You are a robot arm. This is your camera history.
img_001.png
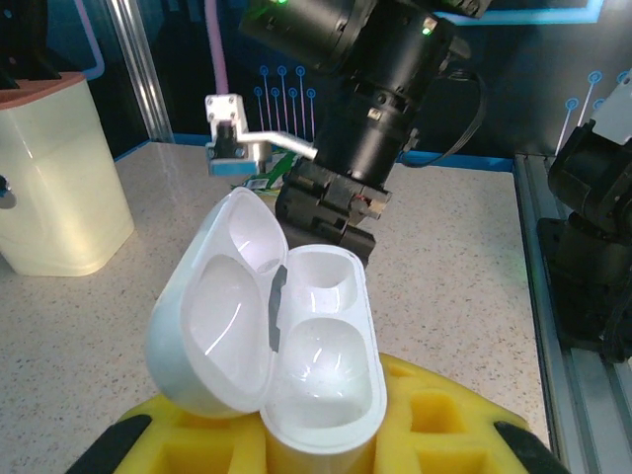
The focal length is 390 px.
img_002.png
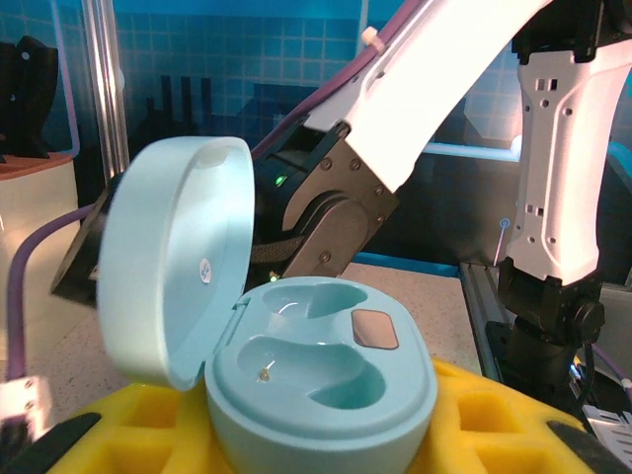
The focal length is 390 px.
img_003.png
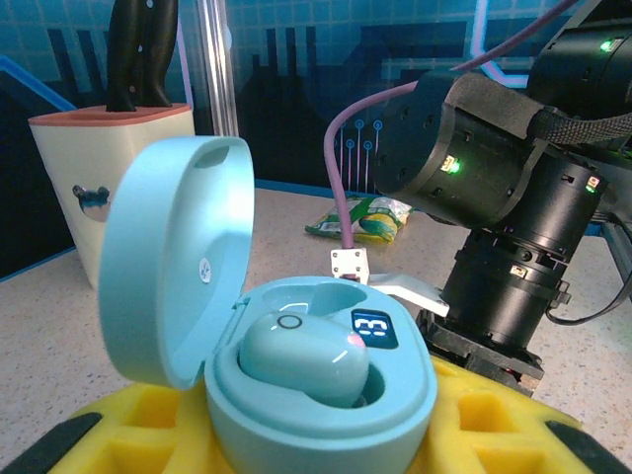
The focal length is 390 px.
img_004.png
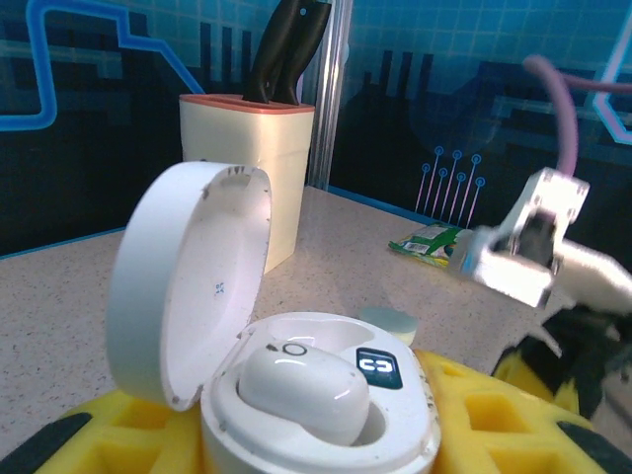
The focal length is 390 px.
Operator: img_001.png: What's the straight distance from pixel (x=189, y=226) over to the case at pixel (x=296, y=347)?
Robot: Approx. 0.49 m
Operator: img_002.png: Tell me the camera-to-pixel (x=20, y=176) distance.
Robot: Approx. 0.36 m
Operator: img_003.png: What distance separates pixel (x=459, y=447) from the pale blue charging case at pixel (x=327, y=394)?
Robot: Approx. 0.02 m
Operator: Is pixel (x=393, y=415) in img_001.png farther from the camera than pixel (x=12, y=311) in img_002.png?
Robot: No
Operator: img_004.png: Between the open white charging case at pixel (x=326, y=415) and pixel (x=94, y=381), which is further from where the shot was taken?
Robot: Pixel (x=94, y=381)
